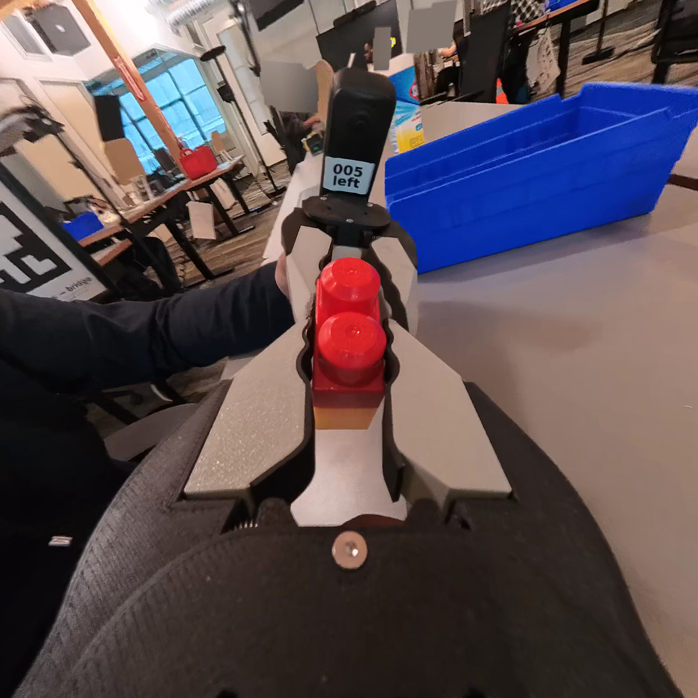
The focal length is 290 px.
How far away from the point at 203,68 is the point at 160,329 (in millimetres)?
6949

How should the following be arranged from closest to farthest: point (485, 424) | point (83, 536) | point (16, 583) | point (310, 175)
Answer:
1. point (485, 424)
2. point (16, 583)
3. point (83, 536)
4. point (310, 175)

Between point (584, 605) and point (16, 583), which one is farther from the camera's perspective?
point (16, 583)

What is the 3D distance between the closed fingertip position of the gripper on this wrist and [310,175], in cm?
125.3

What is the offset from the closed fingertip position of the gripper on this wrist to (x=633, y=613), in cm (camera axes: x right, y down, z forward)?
(4.6, 5.6, -10.6)

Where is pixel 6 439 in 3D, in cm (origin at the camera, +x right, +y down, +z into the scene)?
(-33.2, 8.7, 28.4)

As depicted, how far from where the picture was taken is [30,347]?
0.329m

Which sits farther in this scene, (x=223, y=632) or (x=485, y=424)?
(x=485, y=424)

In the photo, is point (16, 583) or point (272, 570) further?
point (16, 583)

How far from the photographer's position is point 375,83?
0.191 m

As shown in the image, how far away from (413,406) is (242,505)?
4.9 centimetres

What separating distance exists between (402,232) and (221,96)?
248.65 inches

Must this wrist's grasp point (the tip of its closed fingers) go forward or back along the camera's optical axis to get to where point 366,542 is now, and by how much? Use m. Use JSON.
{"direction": "back", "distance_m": 0.102}

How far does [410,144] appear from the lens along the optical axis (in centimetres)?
74.7

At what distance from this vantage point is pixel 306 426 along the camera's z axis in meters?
0.077

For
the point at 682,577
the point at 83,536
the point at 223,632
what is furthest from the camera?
the point at 83,536

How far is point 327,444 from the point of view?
9.77 inches

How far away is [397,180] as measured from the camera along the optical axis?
48.1 cm

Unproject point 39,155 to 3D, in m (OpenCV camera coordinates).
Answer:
(-3.641, -2.284, 3.449)

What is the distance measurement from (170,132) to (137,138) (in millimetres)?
1223

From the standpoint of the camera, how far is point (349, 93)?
0.618 feet

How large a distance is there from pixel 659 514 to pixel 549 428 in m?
0.061

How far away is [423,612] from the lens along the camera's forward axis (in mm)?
43

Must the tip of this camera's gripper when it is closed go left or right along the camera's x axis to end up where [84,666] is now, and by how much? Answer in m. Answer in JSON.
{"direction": "left", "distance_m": 0.034}

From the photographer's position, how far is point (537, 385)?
223mm

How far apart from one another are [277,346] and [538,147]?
54.0 cm

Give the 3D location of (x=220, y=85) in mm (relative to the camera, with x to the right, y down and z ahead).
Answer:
(-2015, -4148, 4605)
